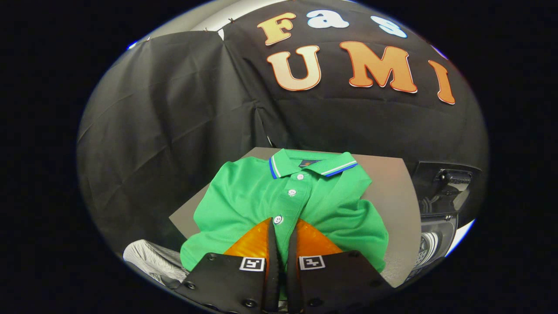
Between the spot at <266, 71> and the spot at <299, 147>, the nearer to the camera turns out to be the spot at <266, 71>.
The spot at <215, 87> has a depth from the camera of 765 mm.
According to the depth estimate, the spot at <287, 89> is 822 mm from the camera.
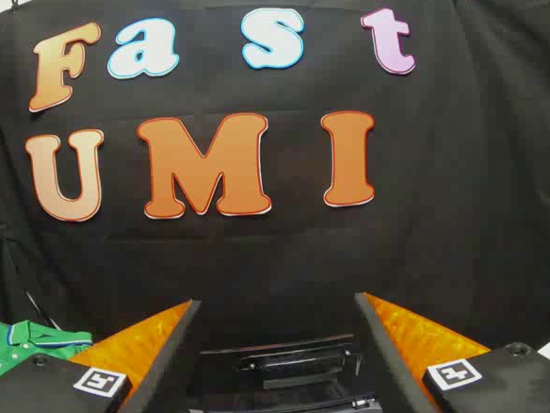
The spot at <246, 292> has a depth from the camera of 960 mm.
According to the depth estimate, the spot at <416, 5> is 964 mm from the camera.
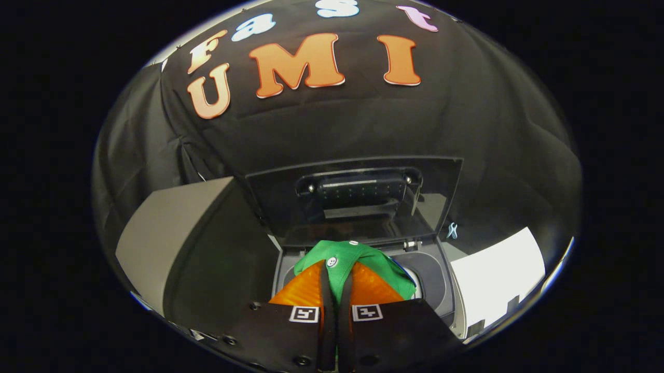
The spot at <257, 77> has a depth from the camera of 500 mm.
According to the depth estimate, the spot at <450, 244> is 1083 mm from the camera.
